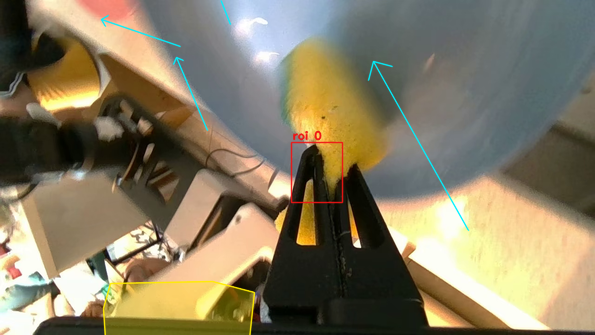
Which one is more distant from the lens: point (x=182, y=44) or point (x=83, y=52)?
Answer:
It would be point (x=83, y=52).
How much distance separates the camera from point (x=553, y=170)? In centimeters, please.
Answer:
I'd say 27.7cm.
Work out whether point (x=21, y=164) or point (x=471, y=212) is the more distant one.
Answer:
Farther: point (x=21, y=164)
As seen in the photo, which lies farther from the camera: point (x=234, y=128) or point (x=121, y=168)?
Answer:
The farther one is point (x=121, y=168).
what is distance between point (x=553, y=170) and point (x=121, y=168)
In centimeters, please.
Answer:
Somewhere around 56.3cm.
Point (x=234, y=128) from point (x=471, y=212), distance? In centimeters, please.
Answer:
Just about 21.2cm.
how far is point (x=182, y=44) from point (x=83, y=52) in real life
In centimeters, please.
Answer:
~219.0cm
